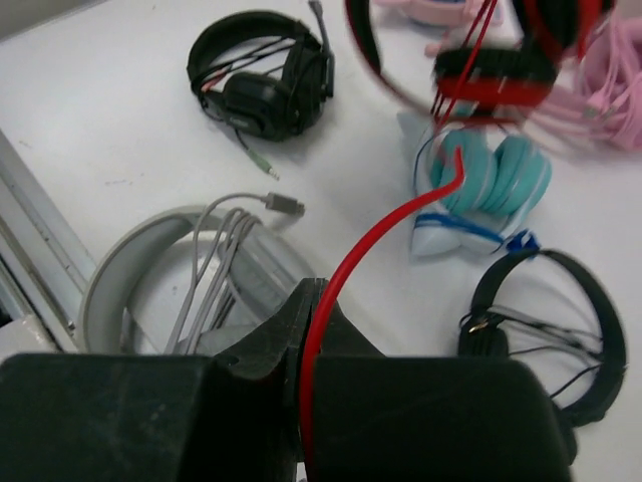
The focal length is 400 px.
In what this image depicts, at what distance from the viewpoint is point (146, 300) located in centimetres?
37.3

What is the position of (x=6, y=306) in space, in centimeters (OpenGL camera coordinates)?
(-29.8, -6.3, -35.8)

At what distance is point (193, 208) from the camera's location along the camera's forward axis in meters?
0.36

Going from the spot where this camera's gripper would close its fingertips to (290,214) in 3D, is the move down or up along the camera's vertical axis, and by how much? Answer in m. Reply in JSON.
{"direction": "up", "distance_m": 0.045}

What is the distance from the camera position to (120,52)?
1.632 feet

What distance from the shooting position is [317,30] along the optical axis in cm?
54.3

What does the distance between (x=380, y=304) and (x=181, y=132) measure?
30.0 centimetres

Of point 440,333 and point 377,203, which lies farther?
point 377,203

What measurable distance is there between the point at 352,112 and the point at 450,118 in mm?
210

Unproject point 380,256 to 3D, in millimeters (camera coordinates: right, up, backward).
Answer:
(53, -19, -414)

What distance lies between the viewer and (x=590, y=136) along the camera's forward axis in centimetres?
50.6

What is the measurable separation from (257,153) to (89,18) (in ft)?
1.02

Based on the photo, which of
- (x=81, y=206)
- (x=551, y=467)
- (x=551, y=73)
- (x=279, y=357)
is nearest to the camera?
(x=551, y=467)

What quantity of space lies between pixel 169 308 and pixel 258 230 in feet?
0.41

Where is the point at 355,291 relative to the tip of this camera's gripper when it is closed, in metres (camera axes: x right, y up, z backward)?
(0.032, -0.035, -0.247)

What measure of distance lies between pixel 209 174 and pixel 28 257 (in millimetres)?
199

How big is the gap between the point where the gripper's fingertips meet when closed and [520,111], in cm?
23.0

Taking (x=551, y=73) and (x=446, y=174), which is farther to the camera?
(x=446, y=174)

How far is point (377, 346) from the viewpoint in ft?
1.23

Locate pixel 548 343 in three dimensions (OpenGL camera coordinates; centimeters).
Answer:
(21.9, -10.6, -39.1)

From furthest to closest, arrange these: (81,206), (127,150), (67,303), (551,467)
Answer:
(127,150), (81,206), (67,303), (551,467)

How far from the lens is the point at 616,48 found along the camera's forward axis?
45.1 cm

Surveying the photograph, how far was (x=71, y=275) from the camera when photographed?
384 millimetres

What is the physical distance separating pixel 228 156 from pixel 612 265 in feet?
1.47

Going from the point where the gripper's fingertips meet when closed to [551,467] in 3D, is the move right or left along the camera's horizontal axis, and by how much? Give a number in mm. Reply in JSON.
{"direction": "right", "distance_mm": 22}

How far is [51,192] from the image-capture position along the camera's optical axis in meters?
0.41

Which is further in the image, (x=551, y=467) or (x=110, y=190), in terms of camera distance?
(x=110, y=190)
